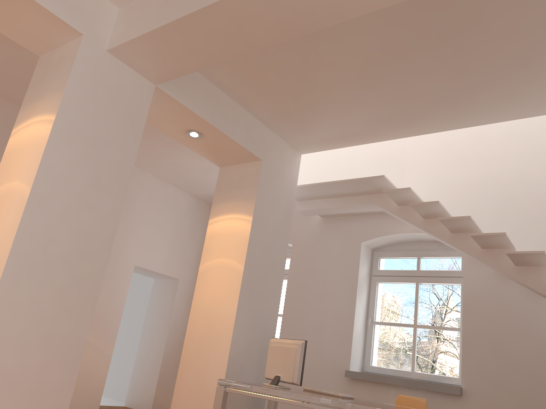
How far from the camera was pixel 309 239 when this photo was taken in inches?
267

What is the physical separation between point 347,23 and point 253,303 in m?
2.81

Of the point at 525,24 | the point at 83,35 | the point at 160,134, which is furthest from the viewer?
the point at 160,134

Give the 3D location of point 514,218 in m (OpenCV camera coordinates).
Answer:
(2.68, 0.15, 5.26)

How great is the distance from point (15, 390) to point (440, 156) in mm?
5169

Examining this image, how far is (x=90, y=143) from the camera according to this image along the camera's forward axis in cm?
347

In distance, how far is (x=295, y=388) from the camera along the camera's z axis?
4473 millimetres

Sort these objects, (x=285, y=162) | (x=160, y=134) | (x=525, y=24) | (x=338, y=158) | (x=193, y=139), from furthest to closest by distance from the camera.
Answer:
(x=338, y=158) → (x=160, y=134) → (x=285, y=162) → (x=193, y=139) → (x=525, y=24)

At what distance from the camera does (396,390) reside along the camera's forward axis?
17.5ft

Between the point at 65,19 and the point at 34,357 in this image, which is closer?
the point at 34,357

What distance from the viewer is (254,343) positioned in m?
4.80

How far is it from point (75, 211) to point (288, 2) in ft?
6.58

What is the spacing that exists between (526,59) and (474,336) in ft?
9.60

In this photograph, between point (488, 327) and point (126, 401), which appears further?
point (126, 401)

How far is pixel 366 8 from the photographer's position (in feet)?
9.25

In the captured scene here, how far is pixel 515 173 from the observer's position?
17.8 ft

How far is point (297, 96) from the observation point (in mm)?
4571

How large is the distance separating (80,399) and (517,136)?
629cm

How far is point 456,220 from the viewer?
4533mm

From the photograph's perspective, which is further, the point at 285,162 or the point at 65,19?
the point at 285,162

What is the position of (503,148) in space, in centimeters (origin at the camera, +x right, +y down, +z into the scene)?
(273, -67, 560)

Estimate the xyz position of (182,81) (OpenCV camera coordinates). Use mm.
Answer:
(-814, -1112, 4260)

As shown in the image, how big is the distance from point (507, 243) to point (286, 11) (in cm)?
299
